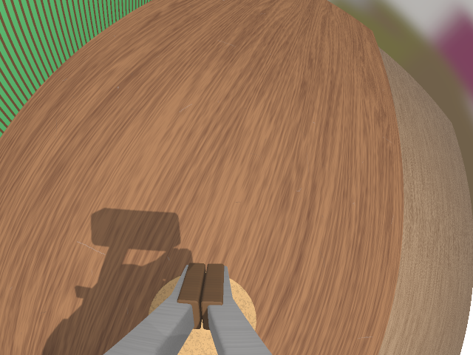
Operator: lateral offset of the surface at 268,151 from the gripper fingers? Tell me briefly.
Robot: 5 cm right, more or less.
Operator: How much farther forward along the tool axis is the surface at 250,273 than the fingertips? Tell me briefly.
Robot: Still 7 cm.
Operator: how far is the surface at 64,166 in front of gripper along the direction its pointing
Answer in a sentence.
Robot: I'd say 7 cm.
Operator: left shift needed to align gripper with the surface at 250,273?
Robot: no
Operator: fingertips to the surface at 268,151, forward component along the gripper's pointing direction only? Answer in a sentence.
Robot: That'd be 13 cm.
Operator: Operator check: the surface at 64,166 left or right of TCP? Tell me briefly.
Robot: My answer: left.
